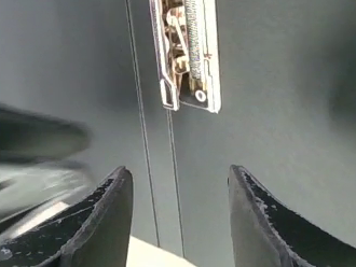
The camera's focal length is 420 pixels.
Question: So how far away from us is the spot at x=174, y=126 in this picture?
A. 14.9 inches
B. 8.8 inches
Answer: B

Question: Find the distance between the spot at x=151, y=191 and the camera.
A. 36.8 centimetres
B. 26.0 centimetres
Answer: B

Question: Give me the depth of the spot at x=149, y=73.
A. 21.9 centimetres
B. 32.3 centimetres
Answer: A

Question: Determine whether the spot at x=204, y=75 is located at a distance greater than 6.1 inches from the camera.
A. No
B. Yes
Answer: B

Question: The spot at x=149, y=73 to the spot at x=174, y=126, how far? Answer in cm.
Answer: 3.0 centimetres

